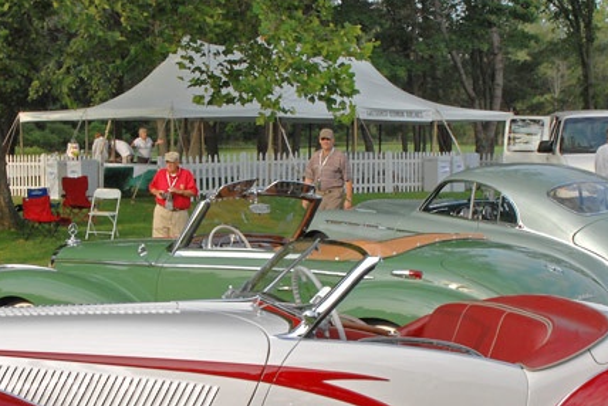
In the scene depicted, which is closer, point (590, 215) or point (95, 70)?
point (590, 215)

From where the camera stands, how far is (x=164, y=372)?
14.1 ft

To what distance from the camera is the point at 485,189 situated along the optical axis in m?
12.1

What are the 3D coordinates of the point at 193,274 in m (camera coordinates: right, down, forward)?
(-0.78, 0.51, 8.43)

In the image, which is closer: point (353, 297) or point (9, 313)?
point (9, 313)

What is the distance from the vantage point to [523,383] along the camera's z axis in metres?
4.53

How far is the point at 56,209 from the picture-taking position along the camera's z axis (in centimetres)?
2112

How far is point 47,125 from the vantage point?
65089mm

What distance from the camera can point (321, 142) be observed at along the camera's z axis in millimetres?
15157

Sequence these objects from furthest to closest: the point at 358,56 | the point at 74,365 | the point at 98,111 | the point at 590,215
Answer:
1. the point at 98,111
2. the point at 358,56
3. the point at 590,215
4. the point at 74,365

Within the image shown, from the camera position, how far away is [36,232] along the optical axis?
65.1 feet

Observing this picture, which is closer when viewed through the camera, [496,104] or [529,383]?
[529,383]

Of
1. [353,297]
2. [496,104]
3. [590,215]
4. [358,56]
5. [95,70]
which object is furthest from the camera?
[496,104]

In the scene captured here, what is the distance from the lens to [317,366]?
4.35 metres

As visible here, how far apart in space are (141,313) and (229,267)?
143 inches

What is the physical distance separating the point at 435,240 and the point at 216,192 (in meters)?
1.74

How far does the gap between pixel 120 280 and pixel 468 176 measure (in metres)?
5.09

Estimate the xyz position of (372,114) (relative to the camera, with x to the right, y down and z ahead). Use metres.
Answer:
(1.58, -2.03, 27.44)

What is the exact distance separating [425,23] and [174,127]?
19560 millimetres

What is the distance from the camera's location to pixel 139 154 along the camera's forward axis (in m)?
31.4

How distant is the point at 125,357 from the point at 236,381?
0.42 m

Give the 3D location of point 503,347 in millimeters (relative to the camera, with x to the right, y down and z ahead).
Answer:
(838, 607, 5010)

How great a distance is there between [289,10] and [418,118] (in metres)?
11.9
